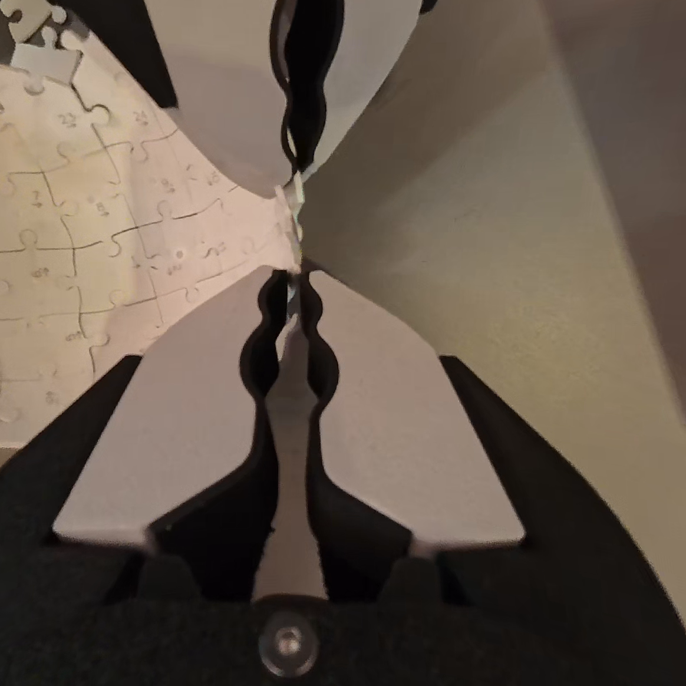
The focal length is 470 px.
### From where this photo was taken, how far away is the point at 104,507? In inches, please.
2.5

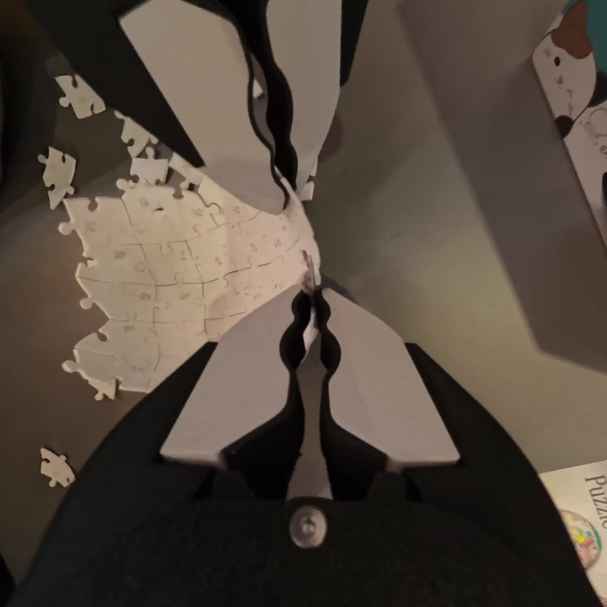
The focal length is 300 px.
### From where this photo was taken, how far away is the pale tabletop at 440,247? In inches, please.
6.9

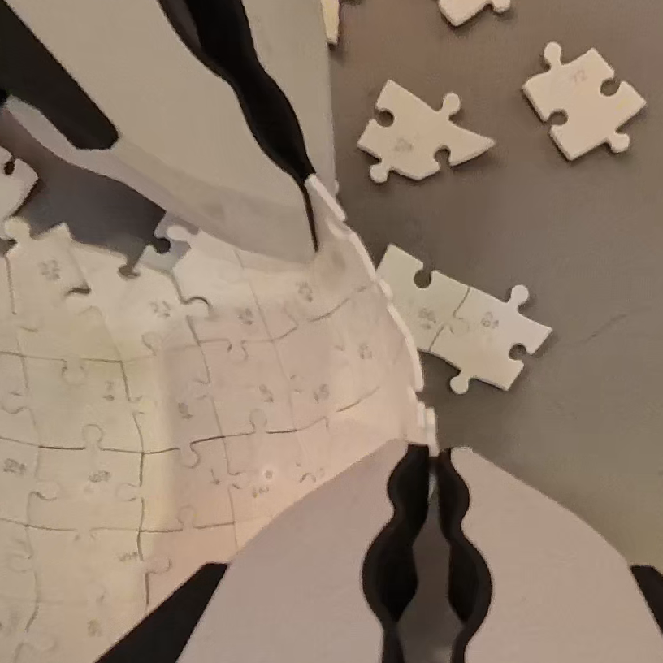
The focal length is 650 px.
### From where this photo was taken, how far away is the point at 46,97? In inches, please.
4.9

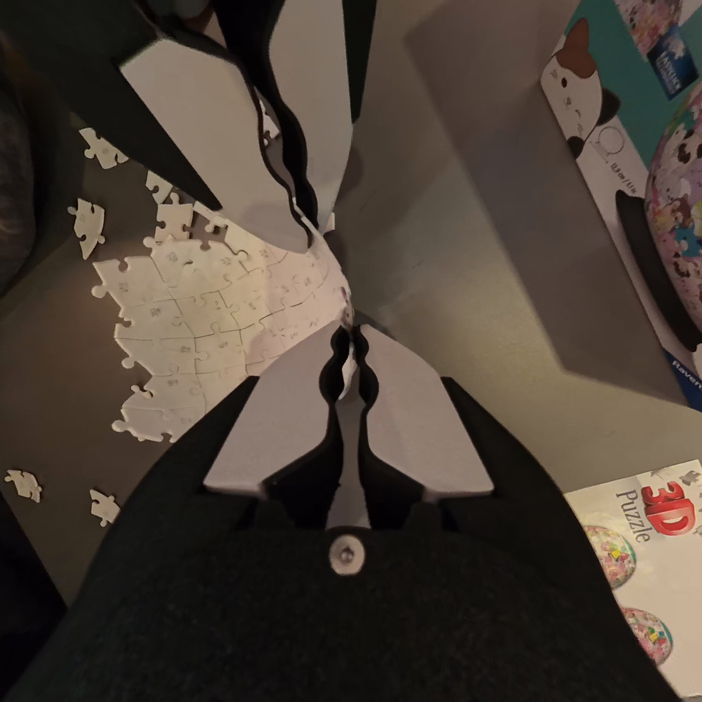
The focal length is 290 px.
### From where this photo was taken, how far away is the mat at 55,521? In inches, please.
11.2

